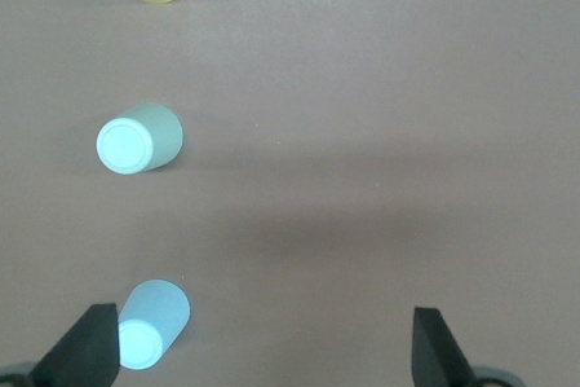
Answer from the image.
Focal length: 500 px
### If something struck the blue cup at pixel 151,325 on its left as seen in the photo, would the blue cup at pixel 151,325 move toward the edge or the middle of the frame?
The middle.

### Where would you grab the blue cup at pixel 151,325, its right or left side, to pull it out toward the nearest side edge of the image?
Left.

